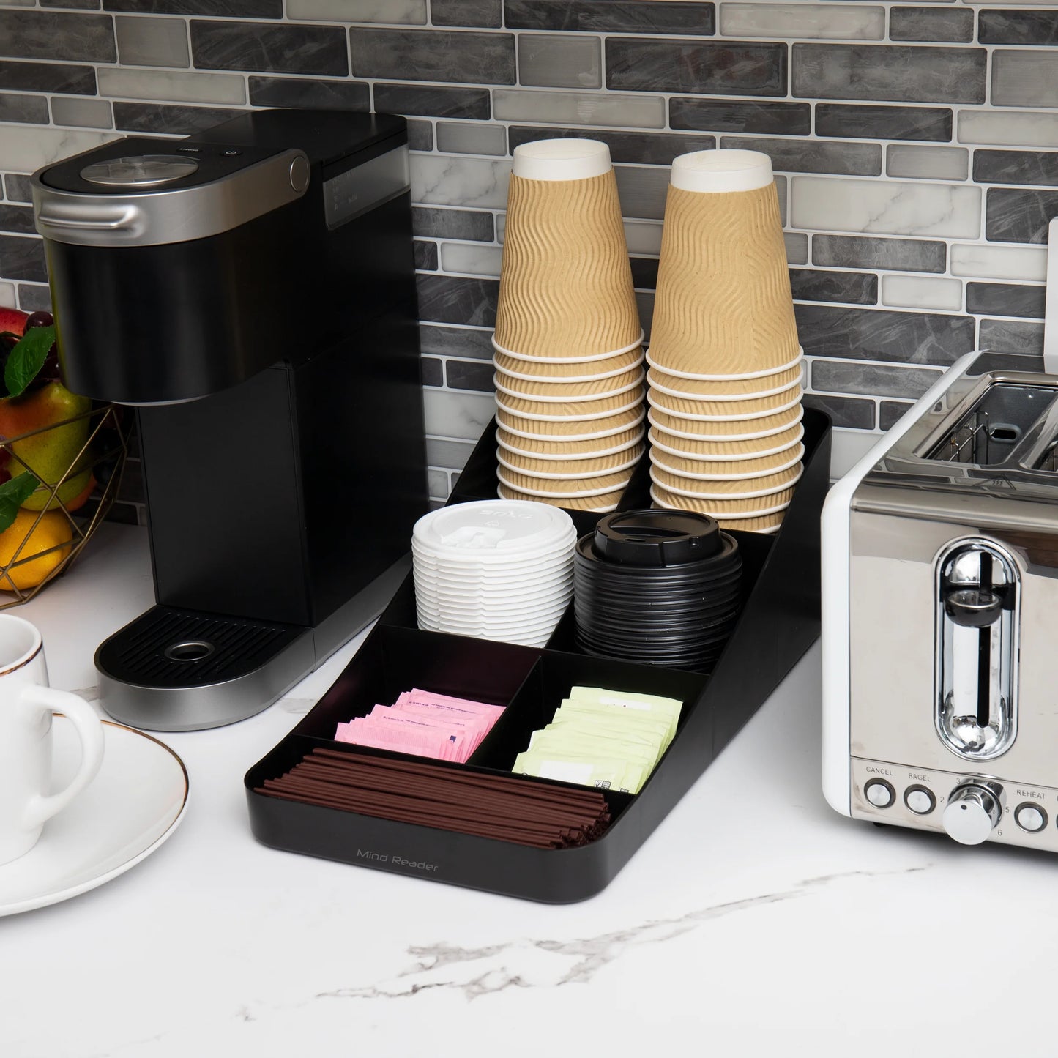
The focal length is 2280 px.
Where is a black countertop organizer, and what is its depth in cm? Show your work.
Position in the image: (537, 701)
Edges: (266, 844), (817, 570)
Apparent span = sqrt((817 - 266)**2 + (844 - 570)**2) = 615 px
Real span ~ 32.0 cm
Distance = focal length * real span / apparent span = 2280 * 32.0 / 615 = 118.6 cm
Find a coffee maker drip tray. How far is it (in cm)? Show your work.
Position in the image: (199, 668)
Edges: (99, 678), (313, 655)
Apparent span = sqrt((313 - 99)**2 + (678 - 655)**2) = 215 px
Real span ~ 11.9 cm
Distance = focal length * real span / apparent span = 2280 * 11.9 / 215 = 126.2 cm
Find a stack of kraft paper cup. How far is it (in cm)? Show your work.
Position in the image: (725, 347)
Edges: (720, 150), (729, 528)
Apparent span = sqrt((729 - 720)**2 + (528 - 150)**2) = 378 px
Real span ~ 20.6 cm
Distance = focal length * real span / apparent span = 2280 * 20.6 / 378 = 124.3 cm
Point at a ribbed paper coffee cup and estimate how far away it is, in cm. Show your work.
Position in the image: (723, 268)
Edges: (720, 149), (725, 371)
Apparent span = sqrt((725 - 720)**2 + (371 - 149)**2) = 222 px
Real span ~ 12.0 cm
Distance = focal length * real span / apparent span = 2280 * 12.0 / 222 = 123.2 cm
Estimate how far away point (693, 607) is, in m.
1.178
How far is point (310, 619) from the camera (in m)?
1.289
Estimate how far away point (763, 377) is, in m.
1.237
